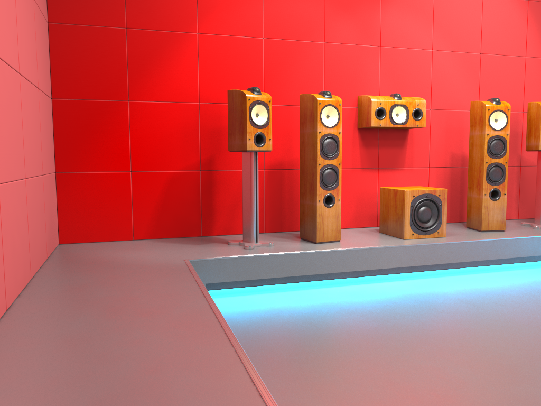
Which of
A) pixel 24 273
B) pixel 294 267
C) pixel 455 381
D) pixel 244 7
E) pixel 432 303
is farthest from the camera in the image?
pixel 244 7

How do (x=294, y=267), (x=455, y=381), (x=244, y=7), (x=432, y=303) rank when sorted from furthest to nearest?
(x=244, y=7)
(x=294, y=267)
(x=432, y=303)
(x=455, y=381)

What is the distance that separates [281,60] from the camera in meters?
3.62

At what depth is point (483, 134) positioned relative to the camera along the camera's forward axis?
12.0ft

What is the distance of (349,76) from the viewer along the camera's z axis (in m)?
3.80

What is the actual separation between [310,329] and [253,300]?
1.88 feet

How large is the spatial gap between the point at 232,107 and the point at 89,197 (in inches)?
47.2

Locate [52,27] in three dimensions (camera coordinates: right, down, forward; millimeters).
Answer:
(-1463, -1172, 3137)

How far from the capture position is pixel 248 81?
3.56m

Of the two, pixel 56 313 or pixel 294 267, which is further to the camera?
pixel 294 267

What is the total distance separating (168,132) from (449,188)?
97.9 inches

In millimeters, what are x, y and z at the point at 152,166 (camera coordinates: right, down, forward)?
(-859, -267, 3410)

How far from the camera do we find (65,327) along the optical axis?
5.47ft

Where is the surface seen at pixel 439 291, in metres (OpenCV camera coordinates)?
(1.07, 0.56, 2.97)

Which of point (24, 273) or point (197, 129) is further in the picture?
point (197, 129)

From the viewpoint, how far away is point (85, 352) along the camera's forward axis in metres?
1.45

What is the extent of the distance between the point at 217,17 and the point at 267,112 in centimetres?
93

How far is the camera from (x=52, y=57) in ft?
10.3

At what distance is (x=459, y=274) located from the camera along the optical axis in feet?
11.1

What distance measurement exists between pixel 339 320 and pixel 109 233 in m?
1.82

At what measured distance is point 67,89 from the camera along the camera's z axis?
320cm

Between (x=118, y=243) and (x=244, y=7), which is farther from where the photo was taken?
(x=244, y=7)

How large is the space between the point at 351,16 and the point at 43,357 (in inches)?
131
